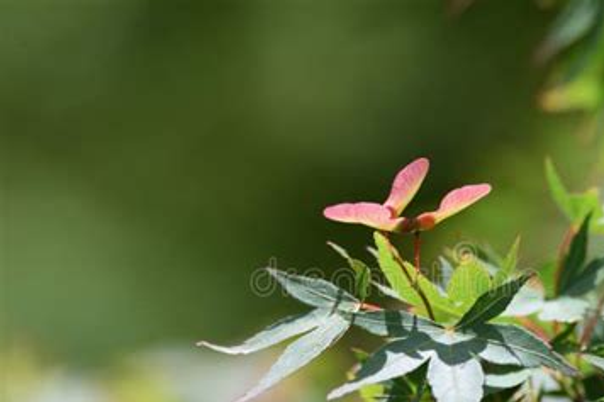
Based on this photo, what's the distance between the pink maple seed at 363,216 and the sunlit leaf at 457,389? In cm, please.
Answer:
4.1 centimetres.
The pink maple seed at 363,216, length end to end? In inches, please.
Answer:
0.6 inches.
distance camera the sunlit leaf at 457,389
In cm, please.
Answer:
35.7 centimetres.
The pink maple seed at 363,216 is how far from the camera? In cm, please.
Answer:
37.0 centimetres.
